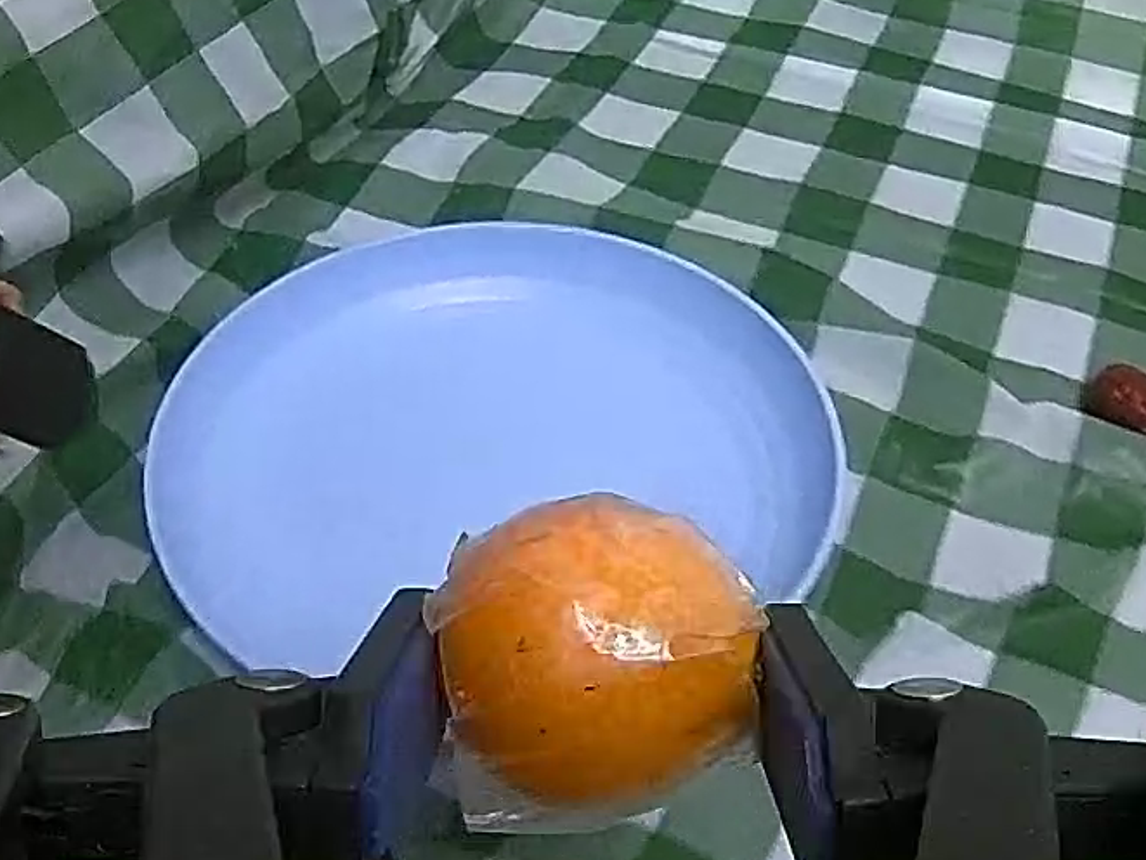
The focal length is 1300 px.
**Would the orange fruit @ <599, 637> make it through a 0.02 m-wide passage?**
No.

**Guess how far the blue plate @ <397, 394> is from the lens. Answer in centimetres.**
Approximately 40.3 cm.

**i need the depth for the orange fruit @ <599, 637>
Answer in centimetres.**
Approximately 12.4 cm.

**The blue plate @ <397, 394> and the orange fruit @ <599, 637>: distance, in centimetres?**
Approximately 28.6 cm.

